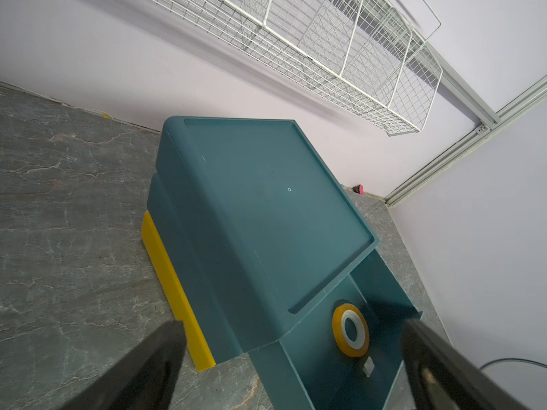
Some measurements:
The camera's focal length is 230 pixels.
foreground pick, the surface at <47, 203> vs the surface at <541, 228>:
surface at <47, 203>
the surface at <31, 19> depth (from camera) (inches):
13.7
depth at the surface at <24, 284> (inches):
11.3
farther-by the surface at <533, 385> vs the surface at <26, 46> (inches):
5.1
distance camera to the surface at <445, 127> (inches):
26.0
